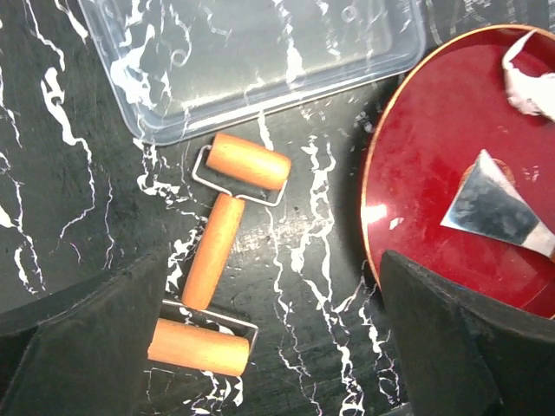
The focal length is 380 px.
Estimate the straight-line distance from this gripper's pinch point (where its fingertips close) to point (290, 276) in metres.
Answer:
0.182

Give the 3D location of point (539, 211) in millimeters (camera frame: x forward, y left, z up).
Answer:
(391, -277, -4)

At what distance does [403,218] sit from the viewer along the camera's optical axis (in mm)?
346

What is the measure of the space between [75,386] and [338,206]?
270mm

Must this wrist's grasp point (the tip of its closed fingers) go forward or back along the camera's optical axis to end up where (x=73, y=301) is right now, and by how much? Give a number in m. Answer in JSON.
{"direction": "back", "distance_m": 0.059}

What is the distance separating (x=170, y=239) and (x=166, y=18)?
16.5 cm

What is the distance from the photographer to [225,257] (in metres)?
0.286

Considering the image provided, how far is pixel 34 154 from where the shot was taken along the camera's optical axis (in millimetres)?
261

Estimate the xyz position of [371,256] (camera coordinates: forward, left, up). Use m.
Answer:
(0.316, -0.080, -0.041)

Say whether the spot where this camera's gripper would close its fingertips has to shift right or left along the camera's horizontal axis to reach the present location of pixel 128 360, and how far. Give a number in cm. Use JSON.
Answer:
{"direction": "left", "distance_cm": 4.3}

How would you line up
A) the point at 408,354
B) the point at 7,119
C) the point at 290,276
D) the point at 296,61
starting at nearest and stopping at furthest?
1. the point at 408,354
2. the point at 7,119
3. the point at 296,61
4. the point at 290,276

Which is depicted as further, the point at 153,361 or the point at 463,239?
the point at 463,239

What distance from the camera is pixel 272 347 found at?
0.331 m

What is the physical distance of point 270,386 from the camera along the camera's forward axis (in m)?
0.336

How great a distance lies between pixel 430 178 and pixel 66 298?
12.86 inches

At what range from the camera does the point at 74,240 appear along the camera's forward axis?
27.5cm

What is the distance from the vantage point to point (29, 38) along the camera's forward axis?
0.251 m

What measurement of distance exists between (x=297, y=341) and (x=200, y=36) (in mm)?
266

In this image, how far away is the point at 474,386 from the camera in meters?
0.079

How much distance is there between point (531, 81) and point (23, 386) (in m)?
0.429

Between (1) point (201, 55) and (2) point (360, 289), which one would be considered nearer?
(1) point (201, 55)

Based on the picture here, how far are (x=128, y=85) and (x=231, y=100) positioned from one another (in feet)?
0.249

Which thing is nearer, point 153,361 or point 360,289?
point 153,361

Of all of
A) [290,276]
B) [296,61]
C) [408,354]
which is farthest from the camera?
[290,276]

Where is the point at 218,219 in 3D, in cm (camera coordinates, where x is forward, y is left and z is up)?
(28.0, 4.4, -0.9)

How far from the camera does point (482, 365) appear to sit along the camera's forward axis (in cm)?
7.5

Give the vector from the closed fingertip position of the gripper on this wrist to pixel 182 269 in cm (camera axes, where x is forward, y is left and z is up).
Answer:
(15.1, 7.4, -3.0)
